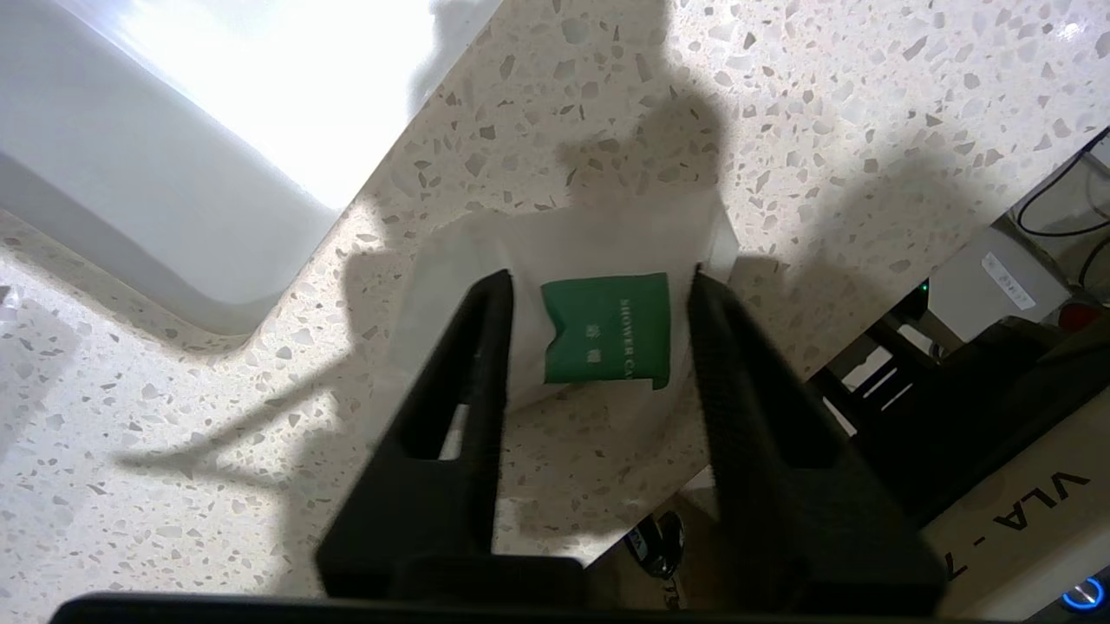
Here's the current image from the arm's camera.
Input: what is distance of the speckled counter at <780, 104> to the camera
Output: 13.0 centimeters
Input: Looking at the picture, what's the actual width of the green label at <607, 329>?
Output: 2.5 centimeters
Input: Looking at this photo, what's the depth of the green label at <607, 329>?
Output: 12.6 centimeters
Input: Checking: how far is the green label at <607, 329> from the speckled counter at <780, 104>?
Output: 6.6 centimeters
